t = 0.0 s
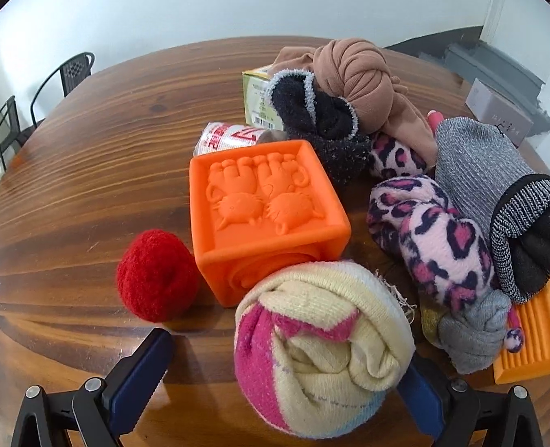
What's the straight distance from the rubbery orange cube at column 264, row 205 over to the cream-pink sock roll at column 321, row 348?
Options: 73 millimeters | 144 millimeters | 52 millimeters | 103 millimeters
52 millimeters
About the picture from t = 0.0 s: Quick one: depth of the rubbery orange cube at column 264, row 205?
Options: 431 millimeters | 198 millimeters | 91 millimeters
91 millimeters
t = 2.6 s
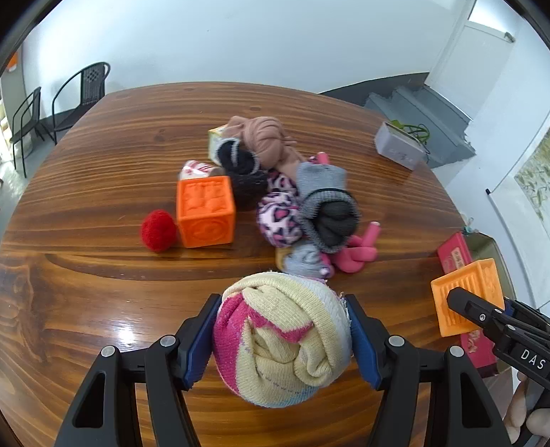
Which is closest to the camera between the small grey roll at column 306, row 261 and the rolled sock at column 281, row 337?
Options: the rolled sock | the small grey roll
the rolled sock
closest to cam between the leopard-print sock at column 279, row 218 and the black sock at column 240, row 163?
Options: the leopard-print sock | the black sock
the leopard-print sock
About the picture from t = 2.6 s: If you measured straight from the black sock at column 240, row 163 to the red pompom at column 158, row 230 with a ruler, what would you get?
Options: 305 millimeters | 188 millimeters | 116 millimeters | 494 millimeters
116 millimeters
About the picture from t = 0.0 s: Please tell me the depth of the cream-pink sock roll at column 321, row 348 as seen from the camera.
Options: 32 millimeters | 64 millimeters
64 millimeters
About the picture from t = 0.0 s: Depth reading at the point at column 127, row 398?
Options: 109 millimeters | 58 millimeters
58 millimeters
